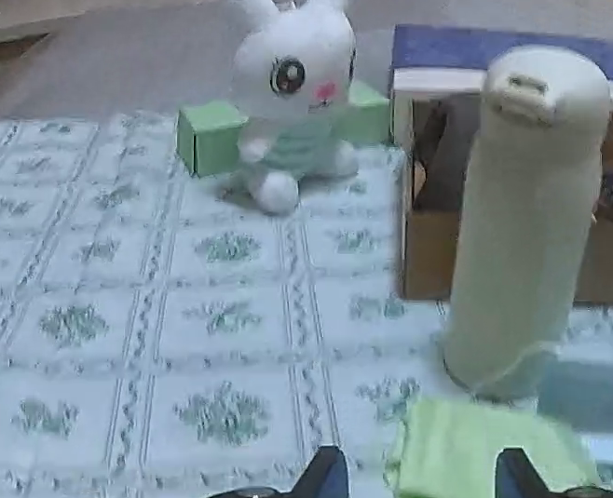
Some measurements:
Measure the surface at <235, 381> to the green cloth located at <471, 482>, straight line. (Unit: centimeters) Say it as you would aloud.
Fifteen centimetres.
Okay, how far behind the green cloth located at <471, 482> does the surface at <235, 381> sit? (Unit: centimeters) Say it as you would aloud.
Nine centimetres.
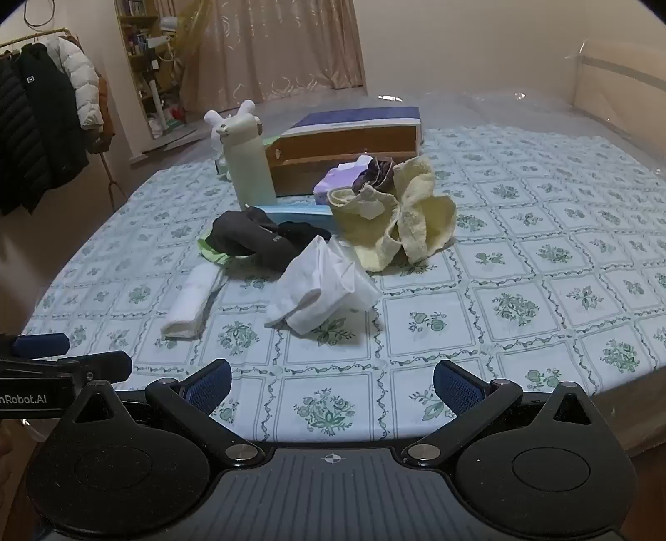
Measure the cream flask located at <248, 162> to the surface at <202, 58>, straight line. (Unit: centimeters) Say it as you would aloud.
Two hundred seventeen centimetres.
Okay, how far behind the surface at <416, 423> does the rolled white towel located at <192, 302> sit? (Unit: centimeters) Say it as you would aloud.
Twelve centimetres.
